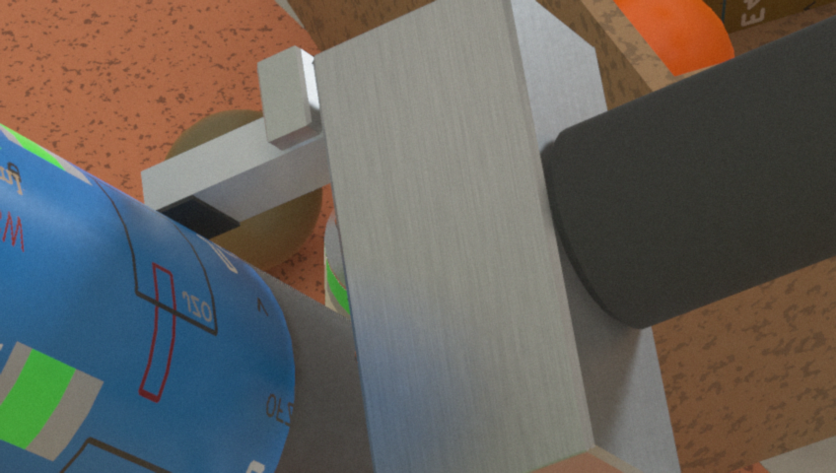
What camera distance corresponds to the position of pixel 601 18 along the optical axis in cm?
80.8

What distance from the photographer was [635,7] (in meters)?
0.978

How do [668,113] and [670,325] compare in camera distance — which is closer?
[668,113]

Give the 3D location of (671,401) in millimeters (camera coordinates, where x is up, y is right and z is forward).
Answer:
(-51, 79, 871)

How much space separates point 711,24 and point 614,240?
1.322 feet

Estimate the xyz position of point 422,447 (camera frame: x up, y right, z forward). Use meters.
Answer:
(-0.045, 0.001, 0.597)

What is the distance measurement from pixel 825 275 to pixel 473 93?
27.0cm

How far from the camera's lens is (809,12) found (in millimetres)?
1079

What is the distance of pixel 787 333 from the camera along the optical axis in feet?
2.865

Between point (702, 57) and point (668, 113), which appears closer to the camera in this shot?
point (668, 113)

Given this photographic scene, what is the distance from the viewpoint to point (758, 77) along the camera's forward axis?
584 mm

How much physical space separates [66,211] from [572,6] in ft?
0.881

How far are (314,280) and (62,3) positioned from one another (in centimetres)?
18.5

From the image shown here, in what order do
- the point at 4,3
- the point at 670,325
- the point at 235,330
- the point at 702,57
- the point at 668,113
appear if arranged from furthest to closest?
the point at 4,3
the point at 702,57
the point at 670,325
the point at 235,330
the point at 668,113

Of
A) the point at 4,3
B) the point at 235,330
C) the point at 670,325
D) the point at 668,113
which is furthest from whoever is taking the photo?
the point at 4,3

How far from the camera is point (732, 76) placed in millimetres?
589

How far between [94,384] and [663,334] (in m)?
0.295

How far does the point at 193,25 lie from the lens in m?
1.076

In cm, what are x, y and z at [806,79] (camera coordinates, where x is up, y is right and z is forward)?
(3.2, 8.0, 57.6)

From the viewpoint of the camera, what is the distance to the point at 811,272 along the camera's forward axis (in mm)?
859

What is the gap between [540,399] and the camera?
58.6 cm

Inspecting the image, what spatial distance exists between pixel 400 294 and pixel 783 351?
291mm
